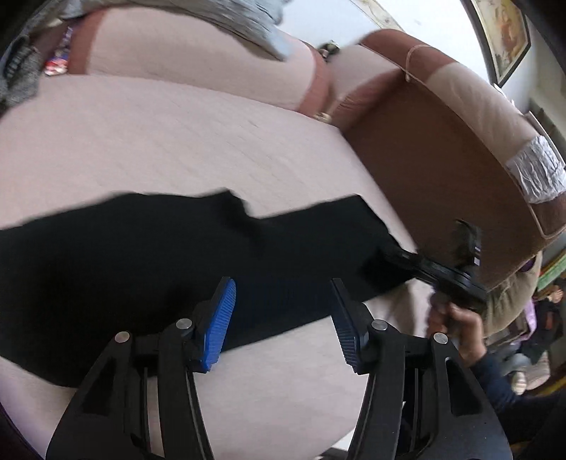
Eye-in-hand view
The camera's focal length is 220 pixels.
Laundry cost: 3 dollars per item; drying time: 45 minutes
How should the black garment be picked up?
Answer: Pinch an edge and lift gently
Need the closer of the spot at (356, 124) and the point near (442, 170) to the camera.
Answer: point near (442, 170)
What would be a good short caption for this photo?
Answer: Black garment laid on a pink sofa
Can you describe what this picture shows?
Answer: A black garment is spread out on a pale pink sofa, with dark gripper fingers in front and a hand holding another gripper-like device at the right.
Determine the distance from the point near (442, 170) to the black fabric pants near (159, 254). Use cm. Number only.
Answer: 66.2
Which lies at a shorter distance from the camera: the black fabric pants near (159, 254) or the spot at (387, 170)?
Answer: black fabric pants near (159, 254)
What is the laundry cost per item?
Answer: The laundry cost is 3 dollars per item.
